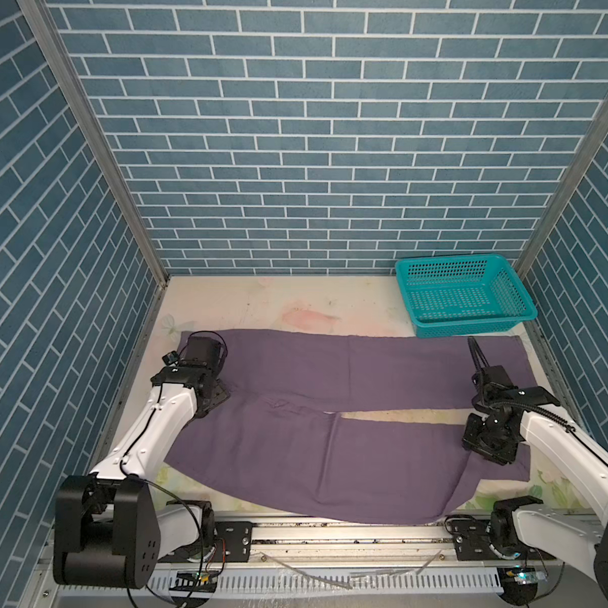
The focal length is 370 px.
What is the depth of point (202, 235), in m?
1.133
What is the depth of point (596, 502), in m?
0.464
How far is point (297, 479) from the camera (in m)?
0.820
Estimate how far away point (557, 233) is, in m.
1.077
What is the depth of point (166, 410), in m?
0.534
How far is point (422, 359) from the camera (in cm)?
103.1
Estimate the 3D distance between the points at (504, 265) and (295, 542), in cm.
94.1
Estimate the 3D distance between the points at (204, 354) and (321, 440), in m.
0.363
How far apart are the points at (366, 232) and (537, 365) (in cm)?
61.3
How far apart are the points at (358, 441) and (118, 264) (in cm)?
79.6
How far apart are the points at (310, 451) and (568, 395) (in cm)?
72.7
